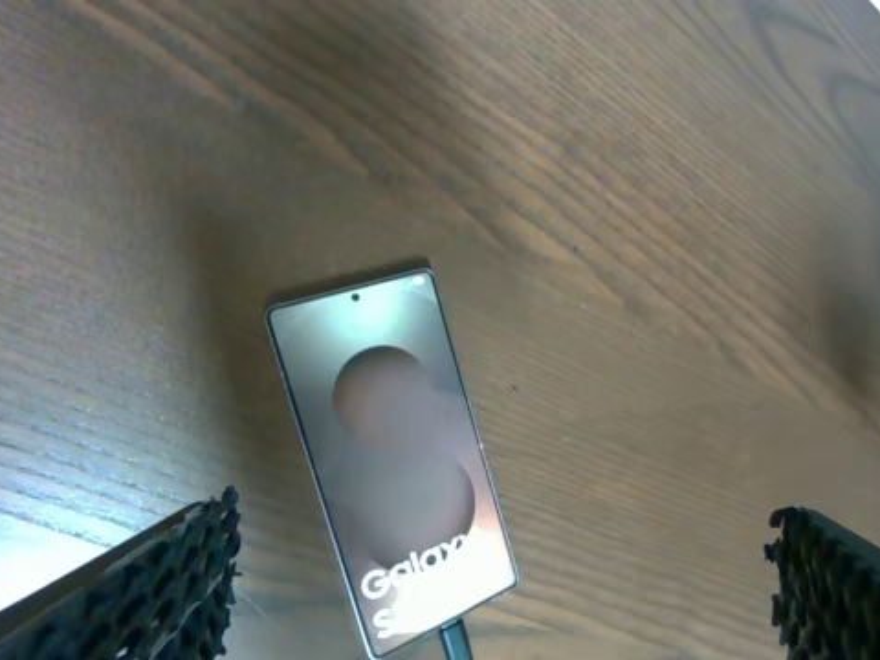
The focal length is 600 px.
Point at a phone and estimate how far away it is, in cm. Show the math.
Position in the image: (362, 336)
Edges: (347, 289), (442, 624)
Size in pixels = √((442 − 347)² + (624 − 289)²) = 348 px
Physical size ≈ 16.0 cm
Depth = focal length × physical size ÷ size in pixels = 600 × 16.0 ÷ 348 = 27.6 cm
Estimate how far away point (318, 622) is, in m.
0.257
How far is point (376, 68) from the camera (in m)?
0.284
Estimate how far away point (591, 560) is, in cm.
33.0
